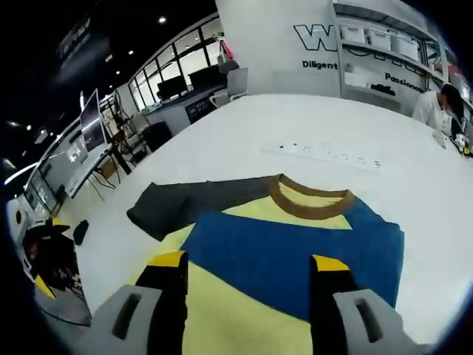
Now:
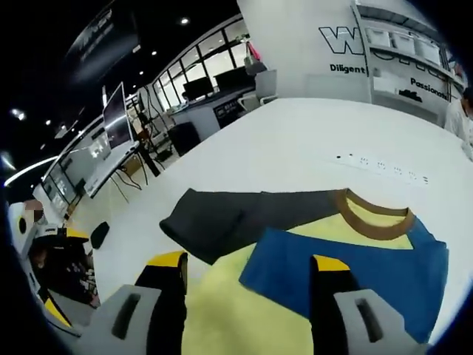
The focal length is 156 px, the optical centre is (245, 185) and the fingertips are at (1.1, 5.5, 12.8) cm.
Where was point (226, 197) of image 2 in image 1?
[178, 187]
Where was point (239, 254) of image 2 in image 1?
[181, 232]
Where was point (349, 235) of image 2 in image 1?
[278, 215]
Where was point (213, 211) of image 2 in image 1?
[167, 199]
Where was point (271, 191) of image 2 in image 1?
[214, 181]
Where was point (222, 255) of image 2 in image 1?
[168, 233]
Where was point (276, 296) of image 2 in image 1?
[212, 269]
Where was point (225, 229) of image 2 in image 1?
[174, 214]
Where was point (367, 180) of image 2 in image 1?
[311, 167]
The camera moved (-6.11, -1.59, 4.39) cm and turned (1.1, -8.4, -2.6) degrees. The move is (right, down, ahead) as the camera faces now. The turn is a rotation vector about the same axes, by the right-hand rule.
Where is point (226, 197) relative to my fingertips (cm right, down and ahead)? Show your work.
Same point in image 1: (178, 187)
Lens distortion: too large to triangulate
Estimated depth ≈ 29.0 cm
Right of the camera = (x − centre x) × depth / focal length = (226 − 245) × 29.0 / 156 = -3.5 cm
Down from the camera = (y − centre y) × depth / focal length = (197 − 185) × 29.0 / 156 = 2.2 cm
Offset = (right, down, depth) − fingertips = (-3.5, 2.2, 29.0) − (1.1, 5.5, 12.8) = (-4.6, -3.3, 16.2) cm
Between the fingers? no
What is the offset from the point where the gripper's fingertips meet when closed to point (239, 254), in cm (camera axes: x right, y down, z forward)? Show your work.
Same point in image 1: (181, 232)
Lens distortion: too large to triangulate
Estimated depth ≈ 19.4 cm
Right of the camera ≈ -0.7 cm
Down from the camera ≈ 9.2 cm
Offset = (right, down, depth) − fingertips = (-0.7, 9.2, 19.4) − (1.1, 5.5, 12.8) = (-1.8, 3.7, 6.6) cm
Between the fingers? no
